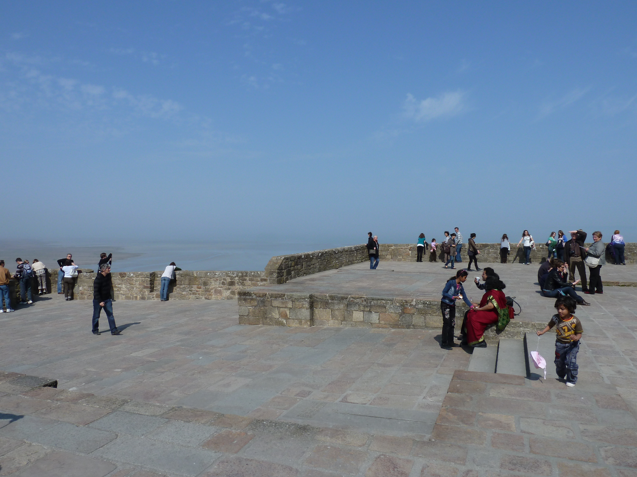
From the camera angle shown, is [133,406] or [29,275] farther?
[29,275]

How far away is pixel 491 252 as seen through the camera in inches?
810

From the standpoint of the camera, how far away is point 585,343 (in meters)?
6.36

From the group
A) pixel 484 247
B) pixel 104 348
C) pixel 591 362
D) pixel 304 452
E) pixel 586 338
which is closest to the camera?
pixel 304 452

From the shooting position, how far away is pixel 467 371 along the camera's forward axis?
5.38 meters

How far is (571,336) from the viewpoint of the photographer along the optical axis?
4.82 metres

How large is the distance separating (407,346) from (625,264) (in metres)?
15.1

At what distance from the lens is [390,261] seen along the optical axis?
70.7 ft

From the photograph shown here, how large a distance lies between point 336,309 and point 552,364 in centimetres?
470

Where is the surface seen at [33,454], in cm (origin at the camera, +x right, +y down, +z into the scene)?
(-225, 171, 342)

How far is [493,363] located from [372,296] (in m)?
3.21

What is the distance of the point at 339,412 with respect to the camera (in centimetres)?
486

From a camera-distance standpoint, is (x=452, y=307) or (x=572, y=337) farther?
(x=452, y=307)

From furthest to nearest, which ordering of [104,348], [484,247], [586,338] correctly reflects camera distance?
[484,247] > [104,348] > [586,338]

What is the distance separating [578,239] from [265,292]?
787 cm

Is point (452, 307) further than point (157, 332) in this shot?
No

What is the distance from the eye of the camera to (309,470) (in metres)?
3.15

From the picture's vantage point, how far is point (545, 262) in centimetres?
1048

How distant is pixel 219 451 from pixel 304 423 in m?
1.35

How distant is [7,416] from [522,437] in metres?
4.73

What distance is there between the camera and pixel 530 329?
7.20m

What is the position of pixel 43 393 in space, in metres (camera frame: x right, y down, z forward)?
(-3.08, 1.75, 4.87)

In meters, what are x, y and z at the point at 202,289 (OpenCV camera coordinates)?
(-4.04, 1.79, 15.11)
